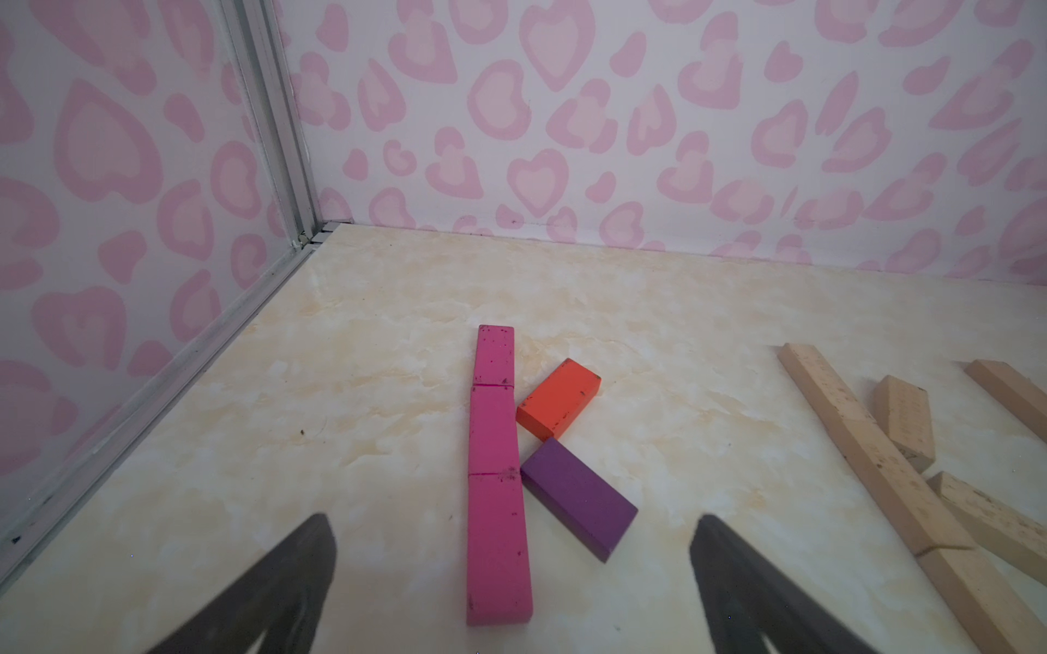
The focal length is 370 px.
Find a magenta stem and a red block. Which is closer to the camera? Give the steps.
Magenta stem: pixel (495, 481), depth ≈ 19.6 cm
Red block: pixel (557, 399), depth ≈ 24.1 cm
Compare the depths: 19.6 < 24.1
Closer to the camera: magenta stem
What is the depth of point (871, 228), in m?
0.46
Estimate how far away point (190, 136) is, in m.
0.32
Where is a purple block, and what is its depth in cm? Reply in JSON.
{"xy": [576, 503], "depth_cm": 19.2}
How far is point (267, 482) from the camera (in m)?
0.20
